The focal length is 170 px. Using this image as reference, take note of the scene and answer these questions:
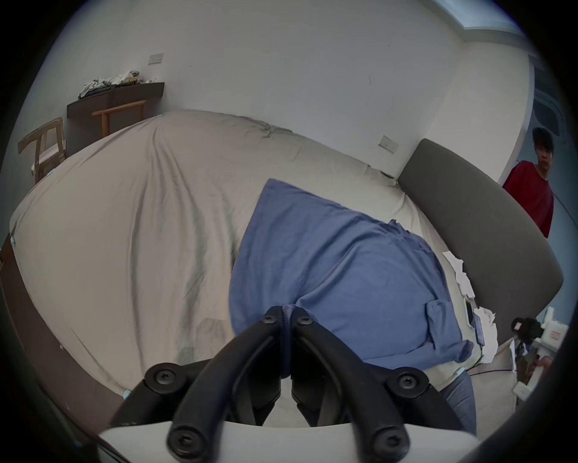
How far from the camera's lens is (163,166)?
15.08 inches

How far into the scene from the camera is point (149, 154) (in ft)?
1.321

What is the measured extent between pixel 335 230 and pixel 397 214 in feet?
1.636

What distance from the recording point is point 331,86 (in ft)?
3.026

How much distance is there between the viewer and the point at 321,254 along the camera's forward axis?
0.351m

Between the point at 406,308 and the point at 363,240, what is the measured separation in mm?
212

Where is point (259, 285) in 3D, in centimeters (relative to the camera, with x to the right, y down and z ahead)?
(-4.7, 8.3, 25.5)

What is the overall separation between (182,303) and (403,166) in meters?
1.728

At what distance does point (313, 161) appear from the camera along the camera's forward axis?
78.1 cm

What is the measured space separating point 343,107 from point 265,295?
135.8cm

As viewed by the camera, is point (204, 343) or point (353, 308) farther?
point (353, 308)

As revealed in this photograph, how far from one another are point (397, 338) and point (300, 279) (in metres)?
0.236

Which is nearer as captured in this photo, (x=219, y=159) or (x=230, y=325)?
(x=230, y=325)

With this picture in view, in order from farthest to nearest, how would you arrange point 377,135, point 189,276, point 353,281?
point 377,135 → point 353,281 → point 189,276

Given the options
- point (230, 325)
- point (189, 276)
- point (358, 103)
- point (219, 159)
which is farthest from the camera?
point (358, 103)

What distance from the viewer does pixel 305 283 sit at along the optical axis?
288 mm

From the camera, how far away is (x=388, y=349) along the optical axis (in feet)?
0.754

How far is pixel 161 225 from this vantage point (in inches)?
10.33

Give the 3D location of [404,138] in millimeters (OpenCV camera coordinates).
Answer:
(972, -790, 1094)

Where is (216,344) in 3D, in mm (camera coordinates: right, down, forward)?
(-92, 142, 174)

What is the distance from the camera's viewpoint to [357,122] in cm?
108.2

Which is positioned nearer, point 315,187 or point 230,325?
point 230,325

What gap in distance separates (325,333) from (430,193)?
1325mm
